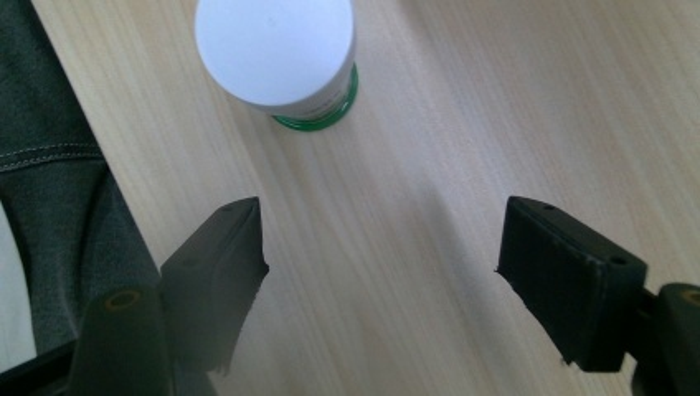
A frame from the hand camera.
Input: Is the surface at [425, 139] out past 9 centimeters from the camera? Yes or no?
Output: yes
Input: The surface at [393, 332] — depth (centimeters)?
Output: Close to 15.1 centimeters.
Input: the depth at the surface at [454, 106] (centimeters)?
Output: Somewhere near 14.2 centimeters.
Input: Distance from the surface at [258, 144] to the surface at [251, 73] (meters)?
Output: That's roughly 0.065 meters.
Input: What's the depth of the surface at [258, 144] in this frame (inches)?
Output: I'd say 5.8 inches.
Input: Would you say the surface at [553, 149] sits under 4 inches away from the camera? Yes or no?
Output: no
